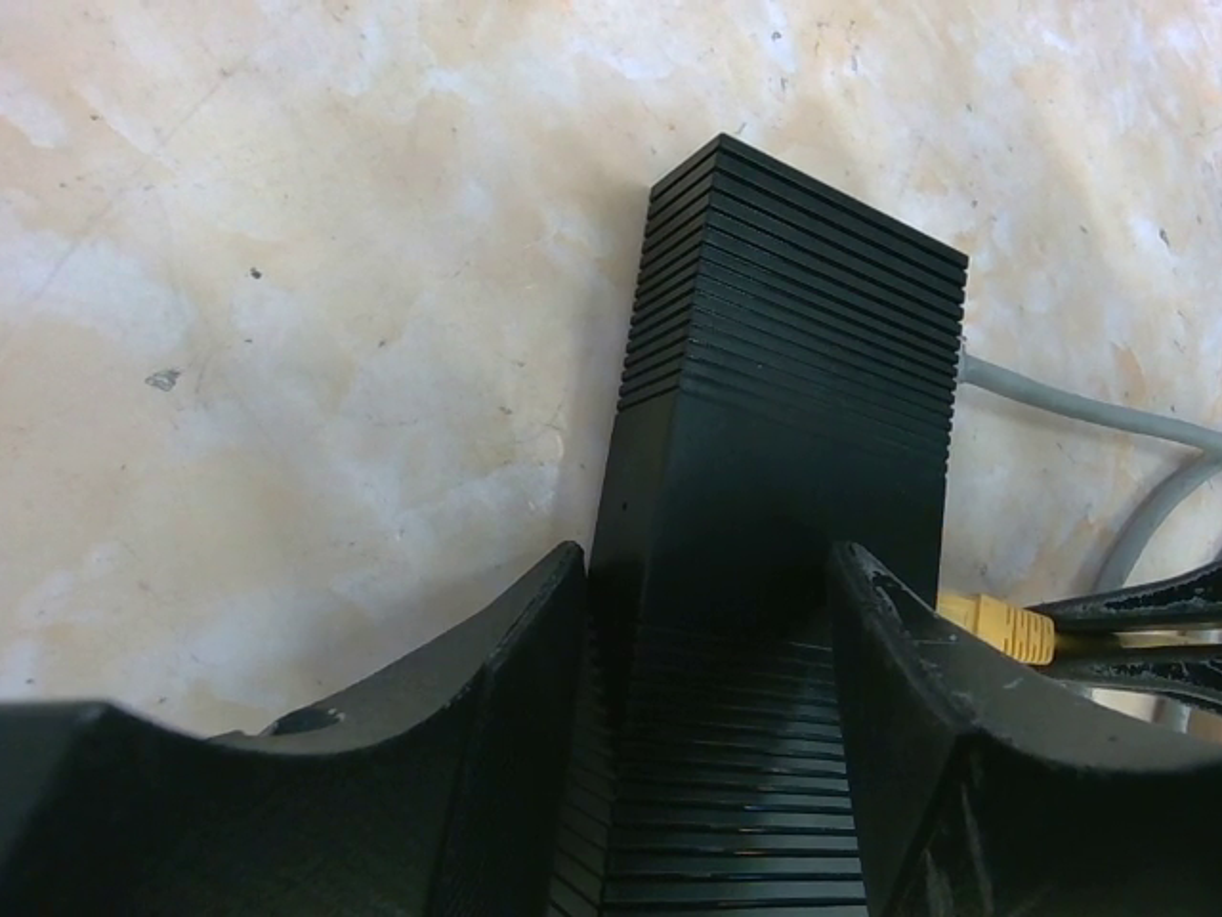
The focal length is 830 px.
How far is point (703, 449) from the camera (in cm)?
14.3
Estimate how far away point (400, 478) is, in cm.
14.1
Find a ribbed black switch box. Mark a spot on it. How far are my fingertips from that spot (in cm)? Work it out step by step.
Where the fingertips would meet: pixel (708, 566), depth ≈ 14.9 cm
Ribbed black switch box: pixel (793, 333), depth ≈ 15.5 cm
Forward = object depth − fingertip depth = 15.5 − 14.9 = 0.6 cm
Right of the fingertips ≈ 1.6 cm
Down from the fingertips ≈ -4.3 cm
Straight-line distance = √(forward² + right² + down²) = √(0.6² + 1.6² + (-4.3)²) = 4.6 cm
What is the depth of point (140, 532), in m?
0.12
